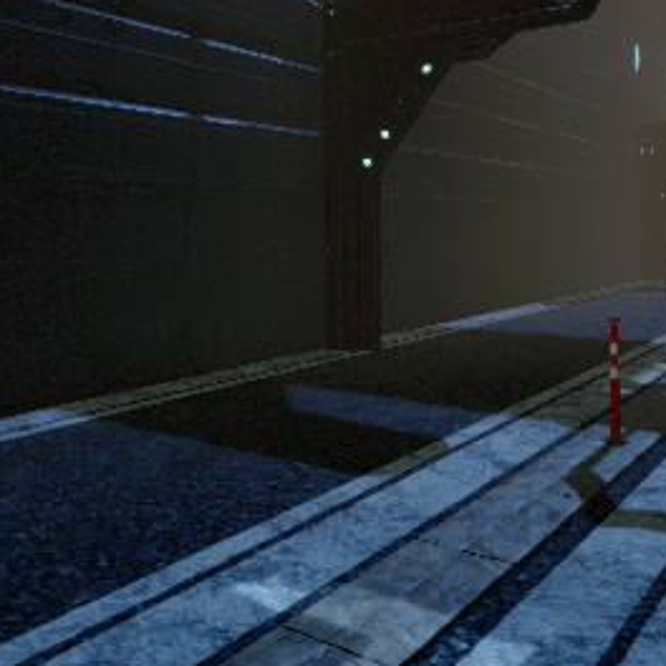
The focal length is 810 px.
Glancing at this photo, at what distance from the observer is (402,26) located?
10.5 meters

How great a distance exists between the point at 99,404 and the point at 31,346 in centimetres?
88

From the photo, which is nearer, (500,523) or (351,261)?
(500,523)

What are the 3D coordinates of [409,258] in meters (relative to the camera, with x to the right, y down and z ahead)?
(1.28, -1.35, 14.22)

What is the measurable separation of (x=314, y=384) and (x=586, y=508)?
4.14 meters

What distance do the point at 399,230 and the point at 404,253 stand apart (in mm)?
429

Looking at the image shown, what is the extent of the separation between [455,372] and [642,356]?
2.93 m

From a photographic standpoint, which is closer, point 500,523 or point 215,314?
point 500,523

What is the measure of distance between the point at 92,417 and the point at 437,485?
11.0ft

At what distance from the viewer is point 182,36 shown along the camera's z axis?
880 centimetres

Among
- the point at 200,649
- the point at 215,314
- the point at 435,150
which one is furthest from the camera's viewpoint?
the point at 435,150

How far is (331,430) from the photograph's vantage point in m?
7.17

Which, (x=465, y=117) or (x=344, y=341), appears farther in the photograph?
(x=465, y=117)

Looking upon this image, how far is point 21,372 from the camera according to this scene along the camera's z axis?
7653mm

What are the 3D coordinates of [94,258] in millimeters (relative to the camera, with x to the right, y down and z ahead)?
(-2534, -793, 8282)

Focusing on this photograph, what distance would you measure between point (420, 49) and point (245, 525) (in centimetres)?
764

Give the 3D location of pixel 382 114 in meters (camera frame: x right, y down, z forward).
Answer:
(0.66, -3.03, 10.97)

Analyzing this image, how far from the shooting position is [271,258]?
1088cm

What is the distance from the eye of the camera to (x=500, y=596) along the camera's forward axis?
13.7 feet

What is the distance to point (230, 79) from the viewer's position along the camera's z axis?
9.56 metres

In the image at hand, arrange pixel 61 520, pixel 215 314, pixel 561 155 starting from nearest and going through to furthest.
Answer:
pixel 61 520
pixel 215 314
pixel 561 155

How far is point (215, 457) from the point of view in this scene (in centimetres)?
625

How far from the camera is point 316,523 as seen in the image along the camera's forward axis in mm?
4977
